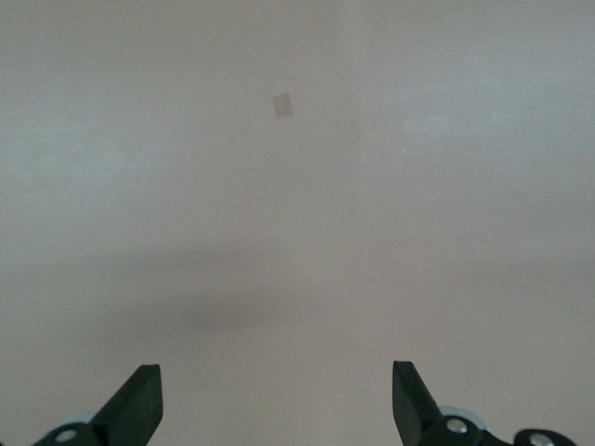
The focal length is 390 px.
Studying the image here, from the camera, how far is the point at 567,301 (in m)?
0.549

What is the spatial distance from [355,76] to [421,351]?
1.329 feet

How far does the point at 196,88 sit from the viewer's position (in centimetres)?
53.9

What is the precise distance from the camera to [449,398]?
58.0 centimetres

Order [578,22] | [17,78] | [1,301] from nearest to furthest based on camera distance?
[578,22], [17,78], [1,301]

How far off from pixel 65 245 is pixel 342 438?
511mm

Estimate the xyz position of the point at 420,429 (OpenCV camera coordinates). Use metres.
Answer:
(0.036, 0.060, 0.113)

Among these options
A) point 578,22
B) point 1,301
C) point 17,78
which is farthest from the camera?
point 1,301

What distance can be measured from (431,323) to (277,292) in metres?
0.230

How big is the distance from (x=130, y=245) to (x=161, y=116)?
0.192 meters

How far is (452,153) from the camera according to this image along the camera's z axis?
531mm

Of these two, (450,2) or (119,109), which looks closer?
(450,2)

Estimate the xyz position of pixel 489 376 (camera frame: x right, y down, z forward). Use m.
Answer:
(0.285, 0.228, 0.572)

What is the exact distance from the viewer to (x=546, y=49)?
0.506 meters

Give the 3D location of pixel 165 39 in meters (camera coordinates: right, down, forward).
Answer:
(-0.180, -0.250, 0.533)

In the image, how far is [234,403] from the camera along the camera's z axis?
23.68 inches

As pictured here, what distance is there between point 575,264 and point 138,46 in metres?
0.680

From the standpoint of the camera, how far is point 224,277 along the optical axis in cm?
57.5

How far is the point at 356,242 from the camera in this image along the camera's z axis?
21.88 inches

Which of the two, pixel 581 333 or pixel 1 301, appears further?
pixel 1 301

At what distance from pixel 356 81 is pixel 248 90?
14.7 centimetres

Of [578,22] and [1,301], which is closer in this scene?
[578,22]

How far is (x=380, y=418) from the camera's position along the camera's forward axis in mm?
591
